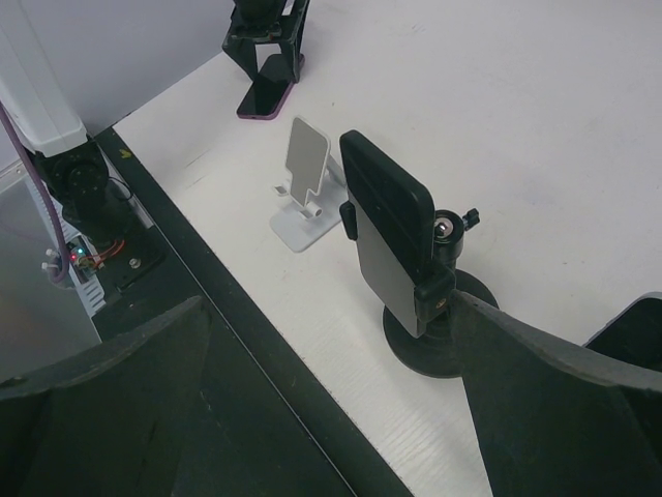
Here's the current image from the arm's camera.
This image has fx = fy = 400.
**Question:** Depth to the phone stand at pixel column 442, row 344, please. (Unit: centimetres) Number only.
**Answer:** 37.4

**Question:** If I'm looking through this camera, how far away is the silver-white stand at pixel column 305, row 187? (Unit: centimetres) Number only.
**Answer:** 44.3

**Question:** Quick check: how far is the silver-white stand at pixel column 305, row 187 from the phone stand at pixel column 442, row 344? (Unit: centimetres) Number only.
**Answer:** 21.5

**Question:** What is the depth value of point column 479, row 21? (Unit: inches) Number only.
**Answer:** 24.7

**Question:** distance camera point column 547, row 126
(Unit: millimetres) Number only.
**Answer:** 495

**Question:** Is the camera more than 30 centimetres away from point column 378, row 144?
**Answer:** yep

